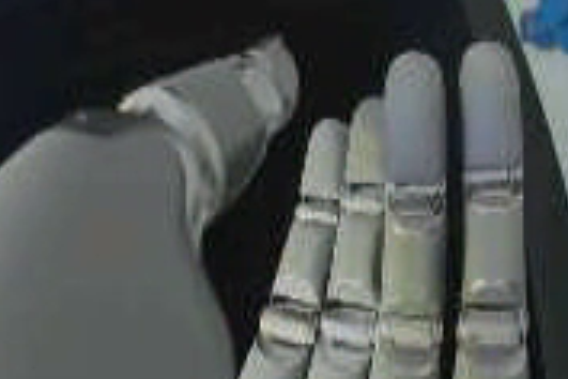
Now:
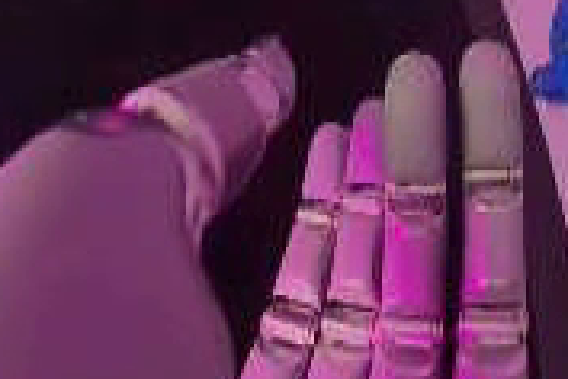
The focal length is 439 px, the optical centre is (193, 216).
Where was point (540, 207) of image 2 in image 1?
[535, 162]
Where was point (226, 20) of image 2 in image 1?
[212, 5]
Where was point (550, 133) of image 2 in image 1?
[541, 80]
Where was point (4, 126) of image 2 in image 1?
out of view
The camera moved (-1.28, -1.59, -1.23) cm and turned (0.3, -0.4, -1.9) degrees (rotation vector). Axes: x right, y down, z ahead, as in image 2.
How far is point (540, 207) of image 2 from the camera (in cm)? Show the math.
Match in image 1: (535, 162)
Lens distortion: too large to triangulate
Estimated depth ≈ 26.8 cm
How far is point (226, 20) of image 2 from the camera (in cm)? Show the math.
Match in image 1: (212, 5)
Lens distortion: too large to triangulate
Estimated depth ≈ 87.9 cm
